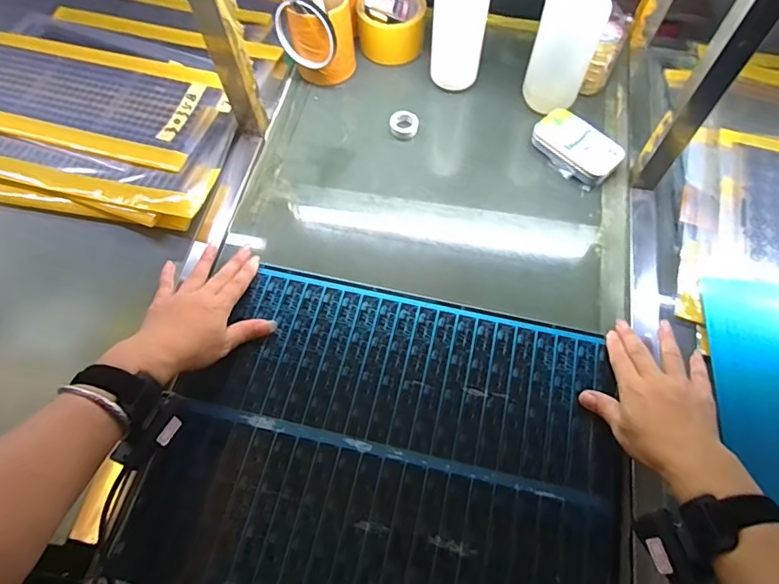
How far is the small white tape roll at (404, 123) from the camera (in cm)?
65.4
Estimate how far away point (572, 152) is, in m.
0.62
